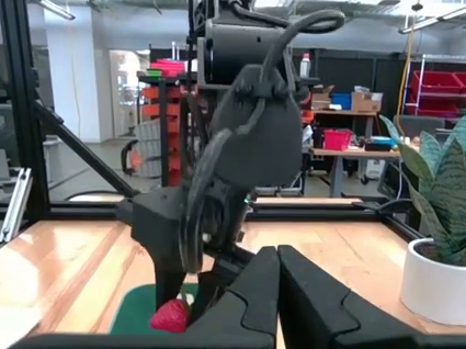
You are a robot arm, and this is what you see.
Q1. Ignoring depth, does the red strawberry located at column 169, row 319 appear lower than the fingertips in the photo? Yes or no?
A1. Yes.

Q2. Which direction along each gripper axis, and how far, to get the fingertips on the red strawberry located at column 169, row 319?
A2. Left: 2.9 in, then down: 6.1 in, then forward: 6.3 in.

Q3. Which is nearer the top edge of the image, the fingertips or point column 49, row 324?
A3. The fingertips.

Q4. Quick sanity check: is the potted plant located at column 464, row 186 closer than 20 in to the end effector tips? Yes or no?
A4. Yes.

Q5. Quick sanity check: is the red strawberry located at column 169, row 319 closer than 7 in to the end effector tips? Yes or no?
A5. No.

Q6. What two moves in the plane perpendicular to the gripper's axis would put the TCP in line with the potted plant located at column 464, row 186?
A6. Right: 8.7 in, then down: 2.4 in.

